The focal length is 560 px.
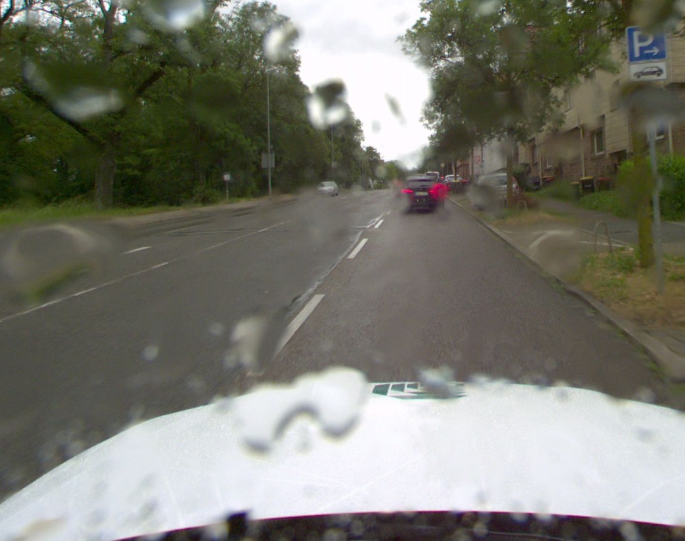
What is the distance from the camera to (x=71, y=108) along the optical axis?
2848cm

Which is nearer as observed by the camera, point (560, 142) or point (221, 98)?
point (560, 142)

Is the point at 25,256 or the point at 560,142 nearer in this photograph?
the point at 25,256

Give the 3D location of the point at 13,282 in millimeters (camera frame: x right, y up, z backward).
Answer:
(-5100, -96, -9750)

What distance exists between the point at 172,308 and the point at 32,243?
488 inches

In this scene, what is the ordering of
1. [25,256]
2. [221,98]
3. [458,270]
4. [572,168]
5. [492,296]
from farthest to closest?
[221,98] > [572,168] > [25,256] > [458,270] > [492,296]

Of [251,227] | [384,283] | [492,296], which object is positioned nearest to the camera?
[492,296]

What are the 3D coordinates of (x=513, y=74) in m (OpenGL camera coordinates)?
(5.81, 6.50, -17.79)

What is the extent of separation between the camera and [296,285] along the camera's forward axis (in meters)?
8.12

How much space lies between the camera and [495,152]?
54431mm

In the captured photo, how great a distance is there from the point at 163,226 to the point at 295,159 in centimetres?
4307

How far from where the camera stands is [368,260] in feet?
33.2

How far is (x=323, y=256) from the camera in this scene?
10.8 meters

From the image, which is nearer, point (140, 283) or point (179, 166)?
point (140, 283)

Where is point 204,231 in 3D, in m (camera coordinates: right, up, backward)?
(-4.02, 1.23, -17.46)

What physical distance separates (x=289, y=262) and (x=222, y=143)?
123 ft

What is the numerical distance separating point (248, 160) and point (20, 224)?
2789cm

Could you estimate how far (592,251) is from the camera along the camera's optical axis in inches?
336

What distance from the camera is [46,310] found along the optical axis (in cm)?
720

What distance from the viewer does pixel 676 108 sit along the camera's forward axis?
16.3 meters

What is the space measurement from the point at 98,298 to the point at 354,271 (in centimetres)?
358

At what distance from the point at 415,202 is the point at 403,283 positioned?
14.3 metres

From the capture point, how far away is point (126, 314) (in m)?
6.66
